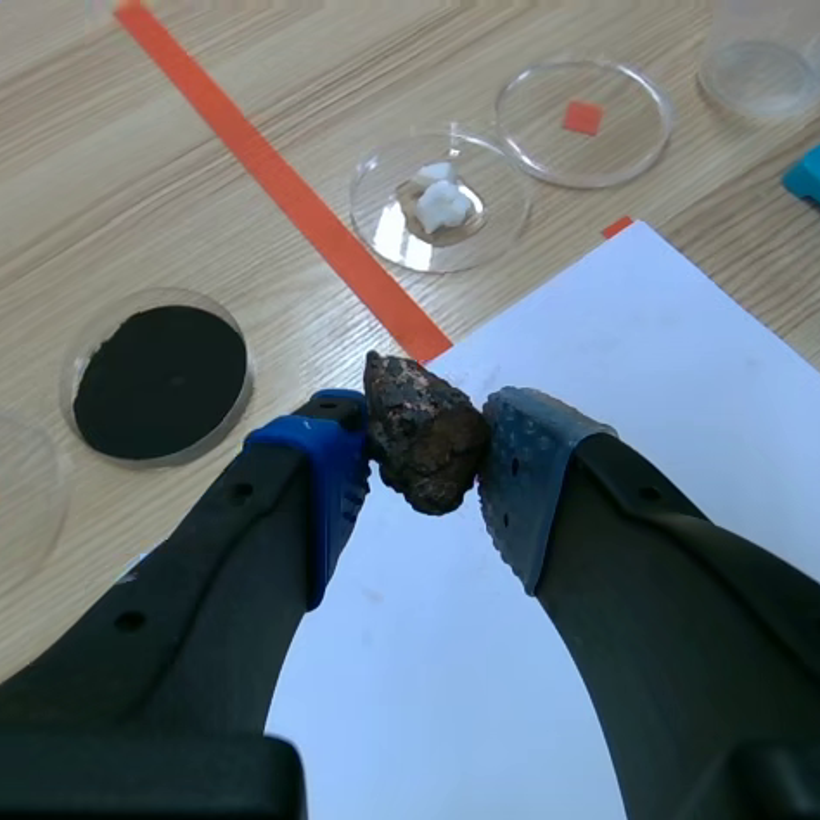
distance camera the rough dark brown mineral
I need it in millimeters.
roughly 135 mm

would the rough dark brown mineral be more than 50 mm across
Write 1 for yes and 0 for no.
0

